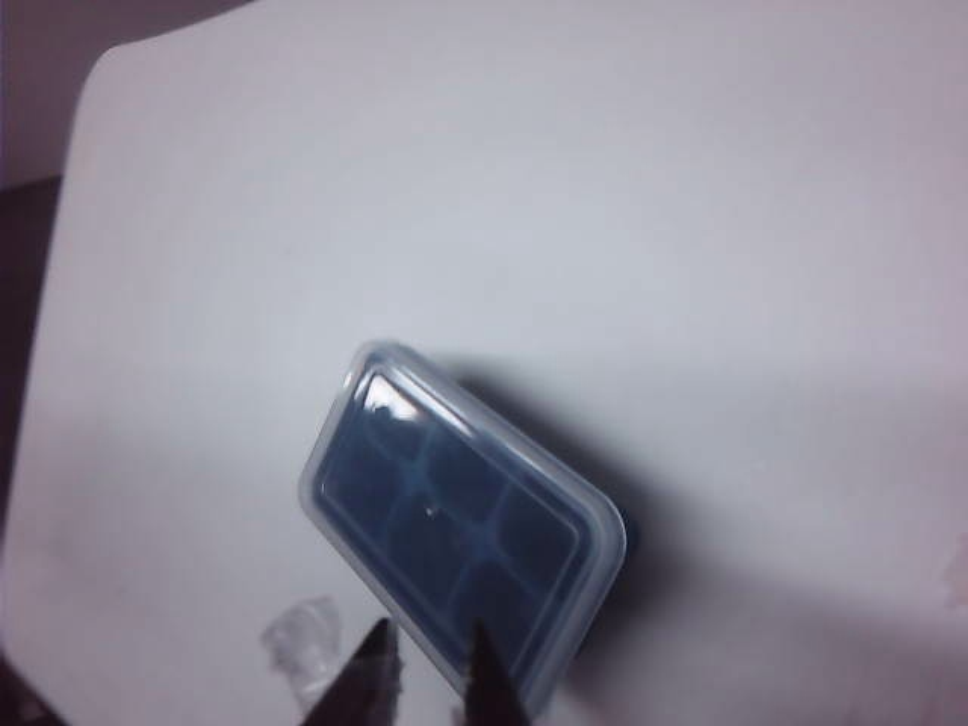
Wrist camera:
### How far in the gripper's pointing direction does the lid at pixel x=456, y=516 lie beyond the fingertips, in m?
0.086 meters

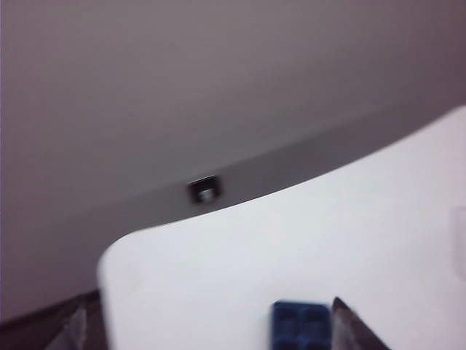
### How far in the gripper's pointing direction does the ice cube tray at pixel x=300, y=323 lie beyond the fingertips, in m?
0.166 meters

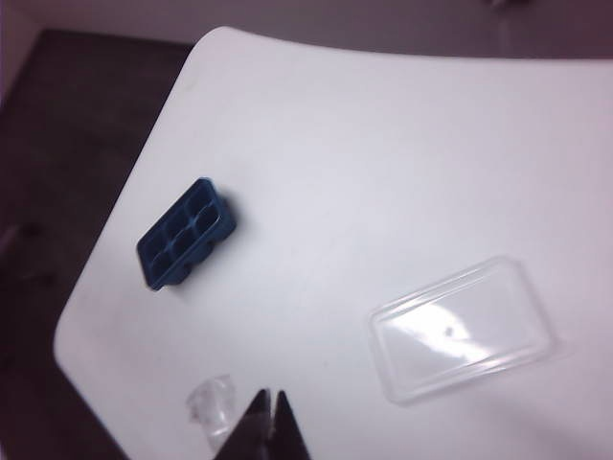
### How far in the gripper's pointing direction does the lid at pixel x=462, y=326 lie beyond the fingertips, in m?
0.154 meters

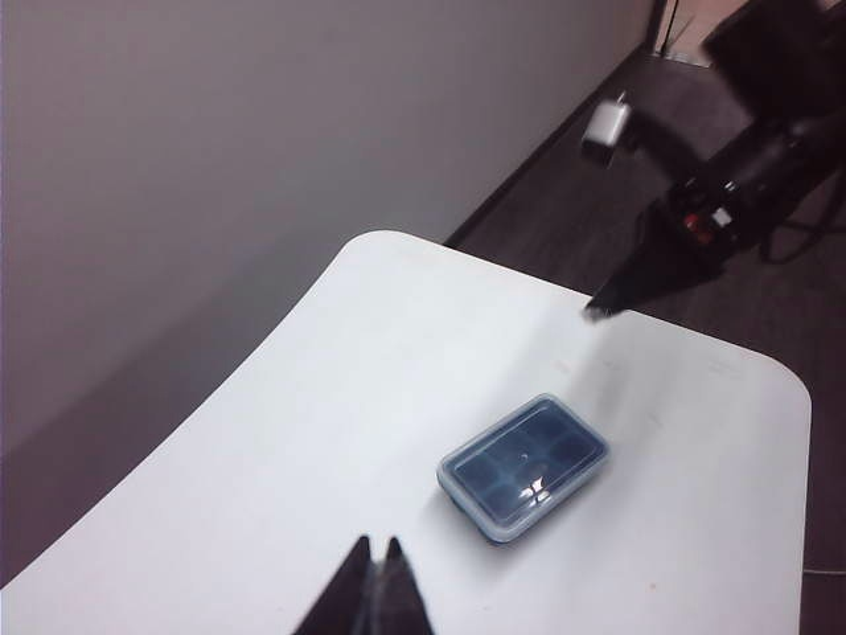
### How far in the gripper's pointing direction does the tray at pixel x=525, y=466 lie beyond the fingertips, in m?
0.244 meters

